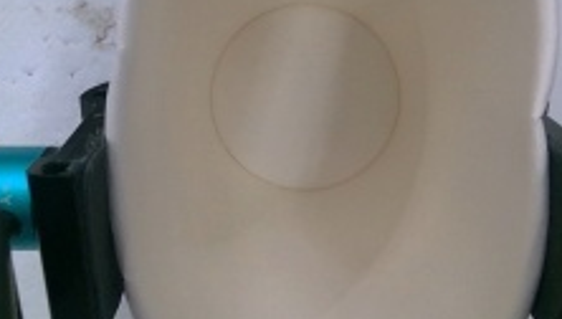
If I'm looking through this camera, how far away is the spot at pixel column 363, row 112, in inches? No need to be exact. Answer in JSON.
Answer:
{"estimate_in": 5}
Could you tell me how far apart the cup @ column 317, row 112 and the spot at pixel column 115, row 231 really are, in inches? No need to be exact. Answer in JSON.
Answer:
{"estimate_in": 3}
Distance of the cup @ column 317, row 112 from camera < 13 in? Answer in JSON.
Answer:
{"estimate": true}
